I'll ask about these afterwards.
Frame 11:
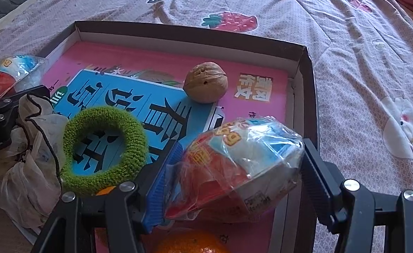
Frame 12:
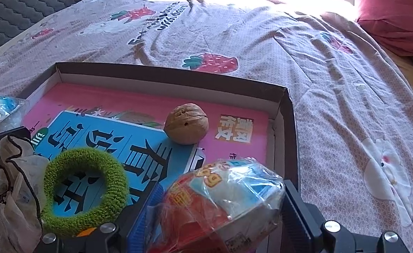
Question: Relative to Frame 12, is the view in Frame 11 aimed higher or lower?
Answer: lower

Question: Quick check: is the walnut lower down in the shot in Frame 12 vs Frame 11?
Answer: yes

